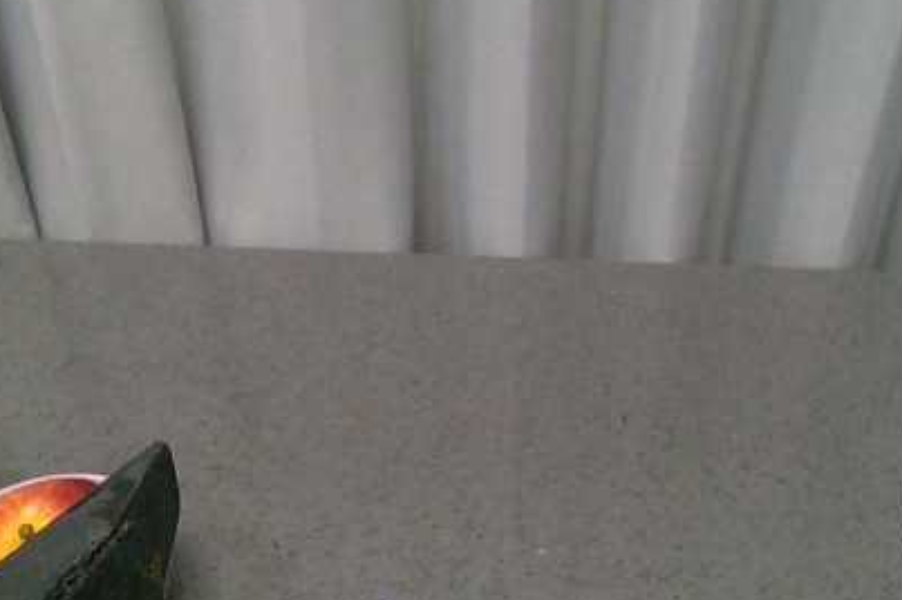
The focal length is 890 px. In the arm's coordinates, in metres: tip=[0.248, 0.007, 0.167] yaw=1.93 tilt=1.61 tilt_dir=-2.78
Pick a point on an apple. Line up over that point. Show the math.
Apple: at (14, 520)
Spot straight below the gripper: below the image
Gap right in the image ≈ -0.206 m
Gap up in the image ≈ 0.213 m
Image right, in the arm's axes = (cos(yaw), sin(yaw)) = (cos(1.93), sin(1.93)) = (-0.352, 0.936)
Image up, in the arm's axes = (-sin(yaw), cos(yaw)) = (-0.936, -0.352)
Move = gap right × image right + gap up × image up = -0.206 × (-0.352, 0.936) + 0.213 × (-0.936, -0.352) = (-0.127, -0.268) m
New position = tip + move = (0.248, 0.007) + (-0.127, -0.268) = (0.121, -0.261) m
Length of the move = √((-0.127)² + (-0.268)²) = 0.297 m
Lined up before the move (within 0.02 m)? 0.297 ≥ 0.02, so no
